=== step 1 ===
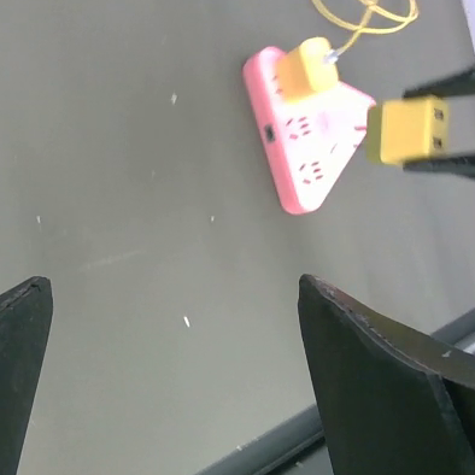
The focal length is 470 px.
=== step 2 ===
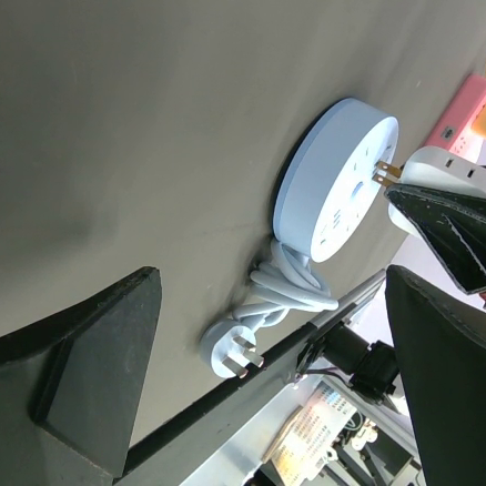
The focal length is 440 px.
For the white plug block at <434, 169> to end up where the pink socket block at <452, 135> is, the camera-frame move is 11.8 centimetres to the right, 6.8 centimetres up and 25.4 centimetres forward.
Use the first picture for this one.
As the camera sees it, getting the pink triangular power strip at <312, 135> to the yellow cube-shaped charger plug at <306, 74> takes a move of 1.8 centimetres to the left, 4.1 centimetres up and 4.5 centimetres back.
